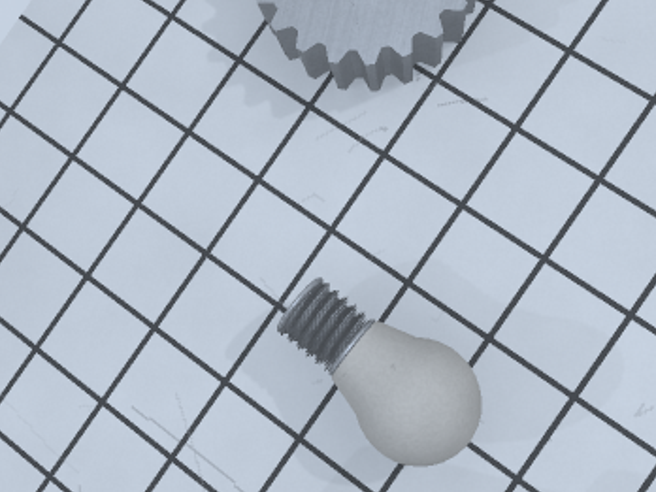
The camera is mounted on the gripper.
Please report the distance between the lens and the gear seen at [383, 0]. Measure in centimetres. About 17.2cm.
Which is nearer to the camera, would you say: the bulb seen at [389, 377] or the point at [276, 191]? The bulb seen at [389, 377].
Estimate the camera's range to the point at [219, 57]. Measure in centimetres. About 19.6cm.
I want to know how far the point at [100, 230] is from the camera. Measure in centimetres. About 19.5cm.
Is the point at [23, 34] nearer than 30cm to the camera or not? Yes.
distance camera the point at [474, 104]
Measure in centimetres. About 18.6cm.
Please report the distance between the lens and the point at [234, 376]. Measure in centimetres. About 18.6cm.
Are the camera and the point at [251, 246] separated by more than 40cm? No.
